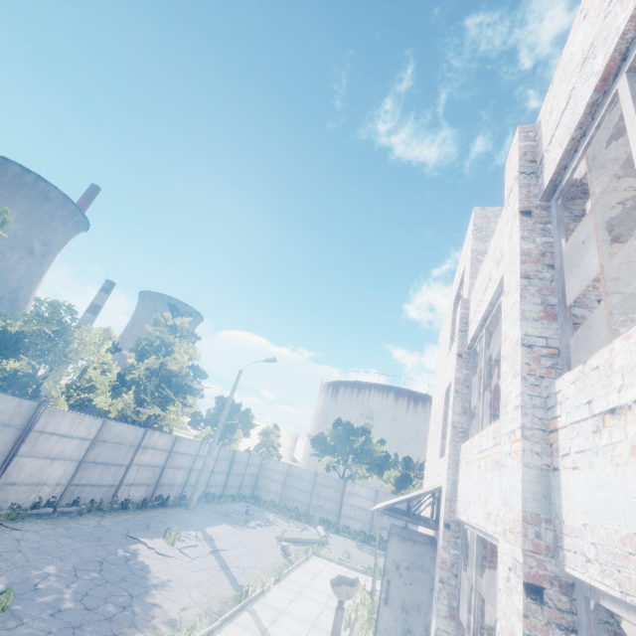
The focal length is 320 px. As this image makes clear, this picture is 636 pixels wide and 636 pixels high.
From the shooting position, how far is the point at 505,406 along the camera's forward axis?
317cm

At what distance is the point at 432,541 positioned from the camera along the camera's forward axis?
899cm

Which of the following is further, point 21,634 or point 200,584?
point 200,584

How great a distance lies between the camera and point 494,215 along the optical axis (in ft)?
31.1

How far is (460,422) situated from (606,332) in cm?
453

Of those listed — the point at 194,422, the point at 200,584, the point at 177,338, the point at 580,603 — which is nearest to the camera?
the point at 580,603

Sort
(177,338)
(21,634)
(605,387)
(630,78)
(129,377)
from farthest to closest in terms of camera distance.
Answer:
(129,377), (177,338), (21,634), (630,78), (605,387)

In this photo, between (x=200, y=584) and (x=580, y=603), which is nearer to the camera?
(x=580, y=603)

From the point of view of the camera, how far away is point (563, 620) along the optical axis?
2.10 metres

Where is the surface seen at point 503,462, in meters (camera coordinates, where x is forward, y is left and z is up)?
(2.99, -1.75, -1.36)

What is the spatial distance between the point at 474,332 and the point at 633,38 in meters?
5.09

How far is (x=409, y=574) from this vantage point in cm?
695

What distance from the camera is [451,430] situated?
6.79 metres

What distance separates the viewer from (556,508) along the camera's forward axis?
90.7 inches

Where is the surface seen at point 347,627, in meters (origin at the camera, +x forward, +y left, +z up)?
(9.91, -0.91, -9.64)

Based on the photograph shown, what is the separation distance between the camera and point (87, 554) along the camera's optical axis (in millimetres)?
10133

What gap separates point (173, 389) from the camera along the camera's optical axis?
20.2 m

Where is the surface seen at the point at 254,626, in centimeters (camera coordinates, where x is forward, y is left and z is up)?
(873, 173, -847)

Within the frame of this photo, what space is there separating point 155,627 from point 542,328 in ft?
34.0

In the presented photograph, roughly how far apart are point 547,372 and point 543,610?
5.61ft

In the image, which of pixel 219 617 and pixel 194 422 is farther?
pixel 194 422

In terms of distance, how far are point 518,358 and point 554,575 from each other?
162 cm

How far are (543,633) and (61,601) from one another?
1029cm
